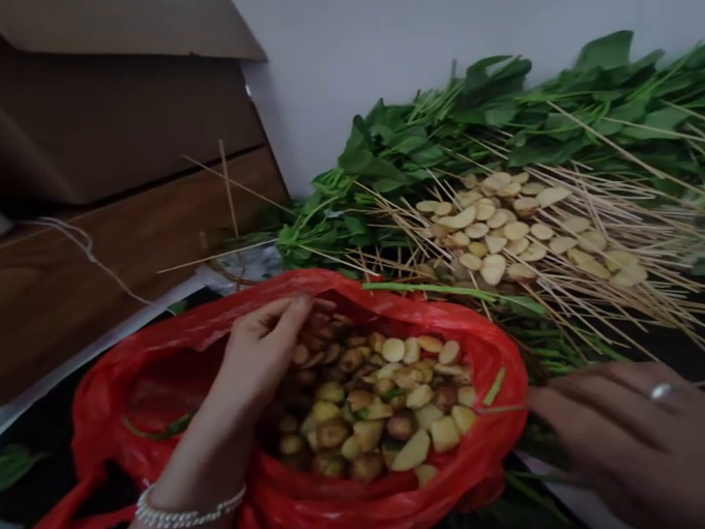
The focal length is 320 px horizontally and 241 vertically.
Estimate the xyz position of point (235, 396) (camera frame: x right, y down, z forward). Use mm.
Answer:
(-80, 121, 248)

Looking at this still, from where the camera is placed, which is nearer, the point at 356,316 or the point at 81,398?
the point at 81,398

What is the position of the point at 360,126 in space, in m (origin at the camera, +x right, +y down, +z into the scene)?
(0.011, -0.246, 0.416)

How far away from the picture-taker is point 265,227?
2.079 feet

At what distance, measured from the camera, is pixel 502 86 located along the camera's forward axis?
0.377 metres

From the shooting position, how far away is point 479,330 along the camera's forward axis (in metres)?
0.290

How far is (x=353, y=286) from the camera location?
15.50 inches

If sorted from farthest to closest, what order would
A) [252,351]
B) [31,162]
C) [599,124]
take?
[31,162]
[599,124]
[252,351]

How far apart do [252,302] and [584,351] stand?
0.370 meters

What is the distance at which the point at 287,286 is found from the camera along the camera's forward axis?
1.286 feet

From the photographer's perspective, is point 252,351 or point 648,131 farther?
point 648,131

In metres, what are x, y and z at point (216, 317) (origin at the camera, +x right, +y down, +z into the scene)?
(-0.142, 0.072, 0.368)

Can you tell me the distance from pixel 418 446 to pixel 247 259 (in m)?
0.413

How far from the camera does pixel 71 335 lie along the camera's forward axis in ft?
1.396

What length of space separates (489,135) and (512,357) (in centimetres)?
37.5

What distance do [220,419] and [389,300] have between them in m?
0.189

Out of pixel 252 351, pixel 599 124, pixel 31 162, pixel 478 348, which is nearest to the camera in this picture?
pixel 252 351

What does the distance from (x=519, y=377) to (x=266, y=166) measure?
0.645 m

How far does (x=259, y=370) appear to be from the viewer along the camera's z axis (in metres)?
0.257

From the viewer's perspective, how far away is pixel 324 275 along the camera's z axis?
403 millimetres

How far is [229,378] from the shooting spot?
25.5 cm

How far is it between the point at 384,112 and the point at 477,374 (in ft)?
1.464

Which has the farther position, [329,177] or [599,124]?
[329,177]
